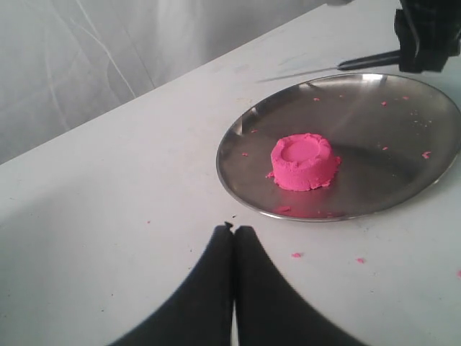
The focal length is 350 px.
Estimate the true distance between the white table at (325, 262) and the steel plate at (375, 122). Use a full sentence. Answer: A straight line from the white table to the steel plate would be 0.196 m long.
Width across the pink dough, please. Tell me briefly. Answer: The true width of the pink dough is 0.068 m.
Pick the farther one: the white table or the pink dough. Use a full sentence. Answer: Measured from the camera, the farther of the white table and the pink dough is the pink dough.
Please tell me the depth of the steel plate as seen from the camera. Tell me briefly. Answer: The depth of the steel plate is 0.407 m.
